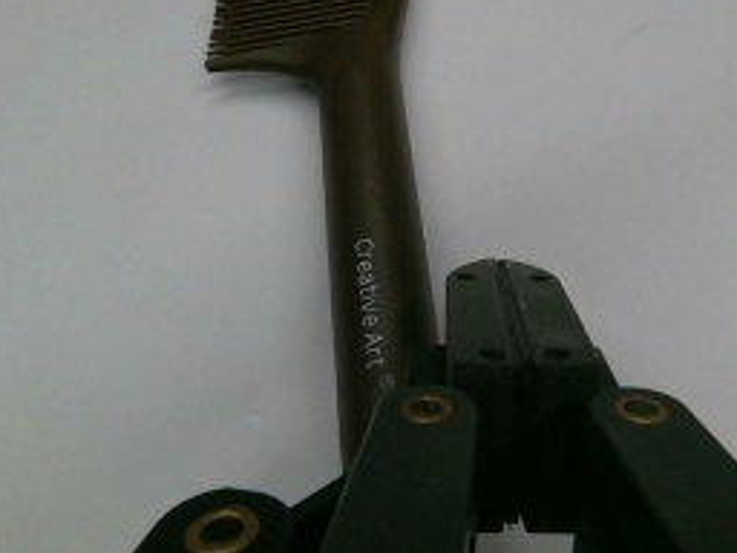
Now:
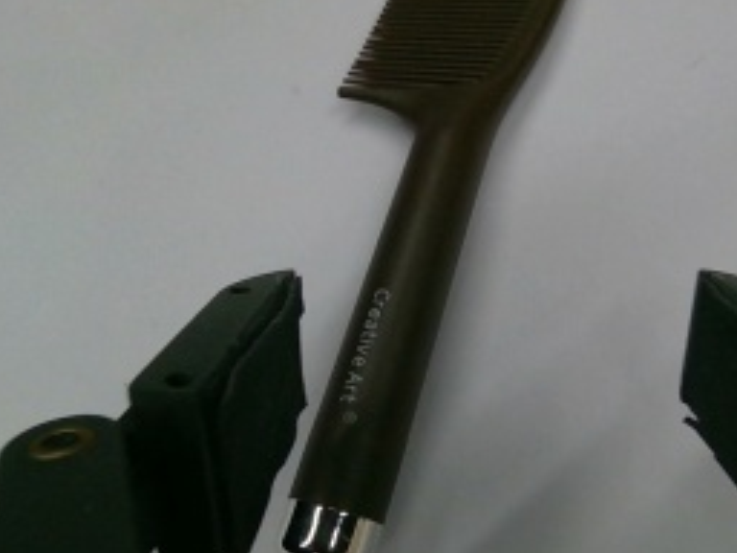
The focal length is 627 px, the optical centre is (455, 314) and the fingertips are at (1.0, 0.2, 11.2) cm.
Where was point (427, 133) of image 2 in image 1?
[335, 76]
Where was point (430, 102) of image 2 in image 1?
[319, 49]
